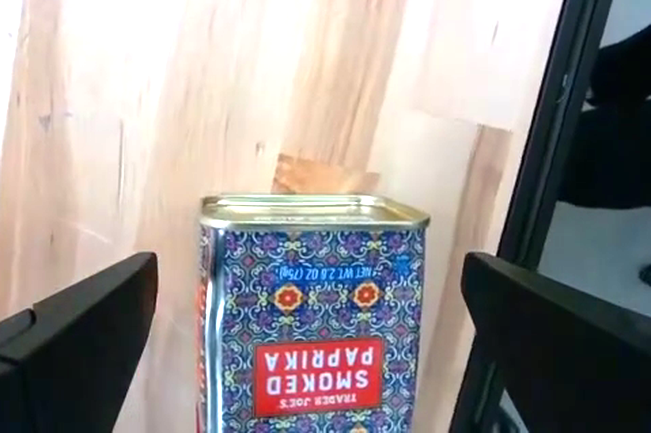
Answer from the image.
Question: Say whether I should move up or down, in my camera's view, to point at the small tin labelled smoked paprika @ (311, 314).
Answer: down

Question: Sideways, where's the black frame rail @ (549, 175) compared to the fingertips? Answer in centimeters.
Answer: right 10.2 cm

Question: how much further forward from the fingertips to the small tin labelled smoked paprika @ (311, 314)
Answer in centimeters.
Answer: 0.6 cm

